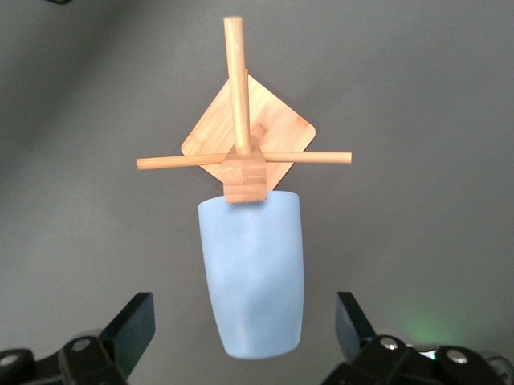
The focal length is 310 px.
(1) From the wooden stand at column 272, row 120, is the gripper toward the left or right edge of the image?
A: right
B: left
Solution: B
(2) Can you tell me whether the gripper should move up or down in the image to get closer to the wooden stand at column 272, row 120?
A: down
B: up
Solution: B
(3) Is the cup at column 252, row 272 at a distance of more than 20mm from the gripper's fingertips, in a straight line?
A: Yes
B: No
Solution: A
(4) Would the gripper's fingertips stop short of the wooden stand at column 272, row 120 on a forward move of 700mm?
A: Yes
B: No
Solution: B
